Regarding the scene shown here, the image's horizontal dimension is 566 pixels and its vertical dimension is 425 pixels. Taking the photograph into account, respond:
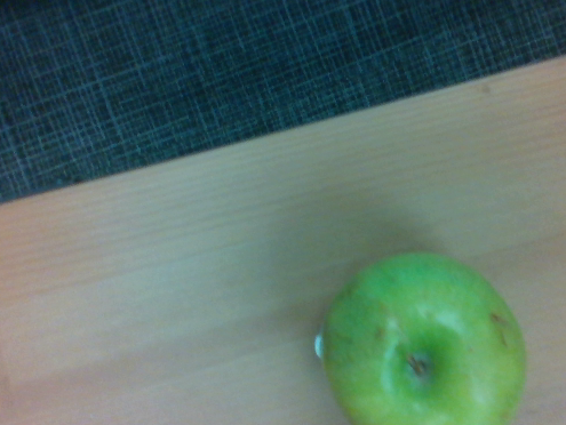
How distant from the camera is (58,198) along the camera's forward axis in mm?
282

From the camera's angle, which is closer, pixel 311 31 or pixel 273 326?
pixel 273 326

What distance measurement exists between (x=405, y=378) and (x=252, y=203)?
9.7 cm

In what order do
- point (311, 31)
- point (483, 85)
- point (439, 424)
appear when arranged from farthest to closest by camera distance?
point (311, 31)
point (483, 85)
point (439, 424)

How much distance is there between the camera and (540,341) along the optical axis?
28.0 cm

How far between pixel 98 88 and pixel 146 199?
0.45m

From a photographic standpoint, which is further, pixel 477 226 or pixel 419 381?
pixel 477 226

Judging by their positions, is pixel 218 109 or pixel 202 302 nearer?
pixel 202 302

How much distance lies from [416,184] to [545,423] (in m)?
0.11

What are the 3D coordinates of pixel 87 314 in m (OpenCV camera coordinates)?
(-0.078, 0.041, 0.284)

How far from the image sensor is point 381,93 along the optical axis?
700 millimetres

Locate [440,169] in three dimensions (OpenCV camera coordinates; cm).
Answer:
(6.4, -1.7, 27.9)

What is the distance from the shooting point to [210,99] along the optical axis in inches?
27.60

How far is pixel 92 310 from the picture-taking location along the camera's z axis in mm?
284

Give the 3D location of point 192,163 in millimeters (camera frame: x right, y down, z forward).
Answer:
(-36, -20, 280)

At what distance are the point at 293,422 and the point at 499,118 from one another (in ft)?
0.49

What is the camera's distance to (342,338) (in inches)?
9.19

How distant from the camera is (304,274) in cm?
28.2

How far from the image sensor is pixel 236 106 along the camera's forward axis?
703 mm

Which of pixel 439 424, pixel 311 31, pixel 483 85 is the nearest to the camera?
pixel 439 424

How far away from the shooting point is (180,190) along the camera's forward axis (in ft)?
0.92

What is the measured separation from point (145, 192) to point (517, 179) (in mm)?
150

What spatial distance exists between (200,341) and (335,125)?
103mm
